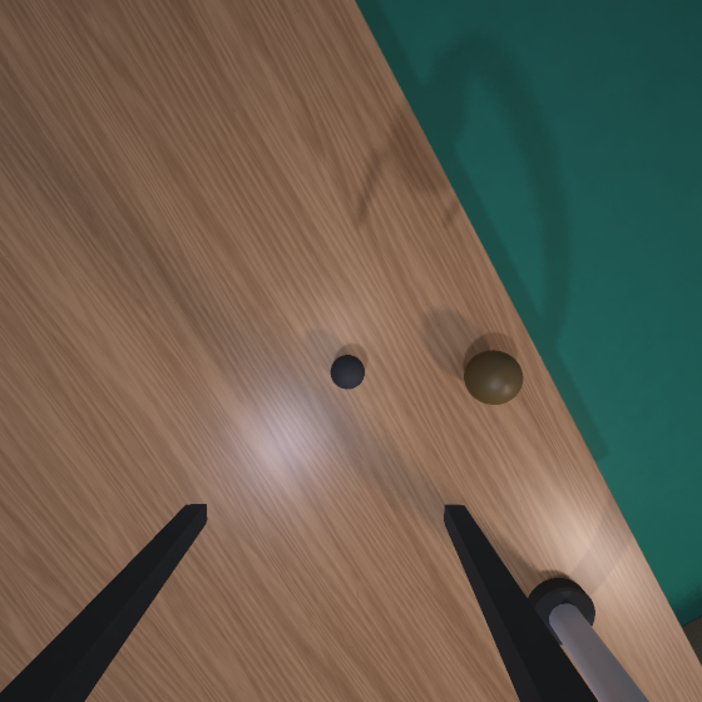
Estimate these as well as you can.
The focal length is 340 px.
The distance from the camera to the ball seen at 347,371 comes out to 0.404 m.
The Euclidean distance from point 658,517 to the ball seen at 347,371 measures 1.387 m.
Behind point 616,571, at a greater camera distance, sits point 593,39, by 0.470 m.
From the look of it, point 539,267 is 1.040 m from the camera.
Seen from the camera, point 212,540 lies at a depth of 0.472 m.
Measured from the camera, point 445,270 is 0.434 m away.
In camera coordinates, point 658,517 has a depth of 1.154 m.
